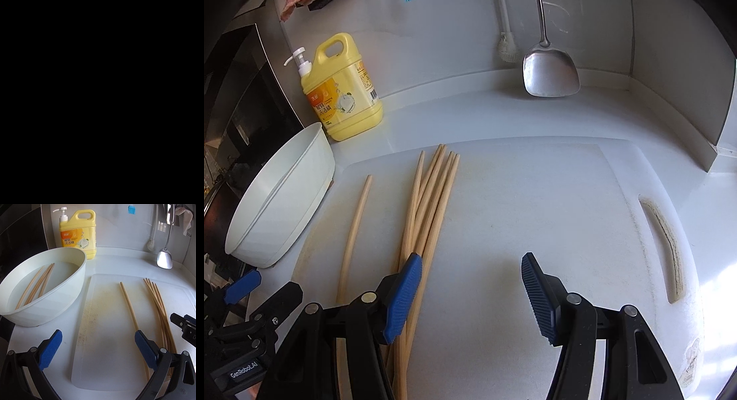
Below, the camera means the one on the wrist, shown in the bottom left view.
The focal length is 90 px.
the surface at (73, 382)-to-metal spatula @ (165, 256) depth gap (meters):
0.201
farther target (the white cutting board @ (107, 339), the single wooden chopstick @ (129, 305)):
single wooden chopstick
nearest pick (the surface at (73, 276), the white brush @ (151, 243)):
surface at (73, 276)
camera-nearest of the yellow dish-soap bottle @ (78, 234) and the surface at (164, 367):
surface at (164, 367)
